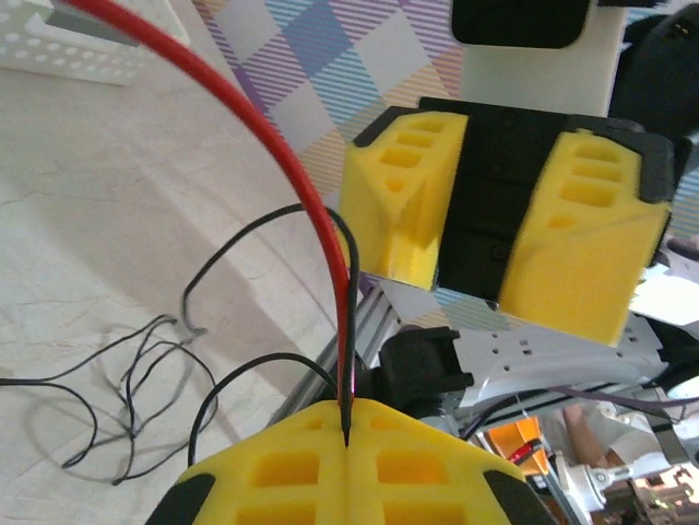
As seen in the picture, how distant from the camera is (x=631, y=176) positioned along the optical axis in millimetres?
99

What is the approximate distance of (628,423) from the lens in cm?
125.5

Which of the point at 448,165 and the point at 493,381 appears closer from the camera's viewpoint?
the point at 448,165

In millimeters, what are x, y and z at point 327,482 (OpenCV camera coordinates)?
(-2, 31, 61)

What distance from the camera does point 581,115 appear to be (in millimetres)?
135

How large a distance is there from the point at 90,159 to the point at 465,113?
1.045 ft

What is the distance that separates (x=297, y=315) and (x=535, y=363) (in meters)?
0.255

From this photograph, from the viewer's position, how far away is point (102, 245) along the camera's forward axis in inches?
12.55

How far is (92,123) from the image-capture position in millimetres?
364

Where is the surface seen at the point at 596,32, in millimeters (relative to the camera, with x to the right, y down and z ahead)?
(77, -70, 128)

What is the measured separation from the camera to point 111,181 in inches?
13.96

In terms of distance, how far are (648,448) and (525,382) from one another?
1119mm

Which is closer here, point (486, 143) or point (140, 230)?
point (486, 143)

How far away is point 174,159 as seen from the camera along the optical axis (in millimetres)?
435

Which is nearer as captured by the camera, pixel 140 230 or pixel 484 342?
pixel 140 230

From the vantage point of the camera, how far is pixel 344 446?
0.071m

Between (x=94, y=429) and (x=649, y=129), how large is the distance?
0.333m
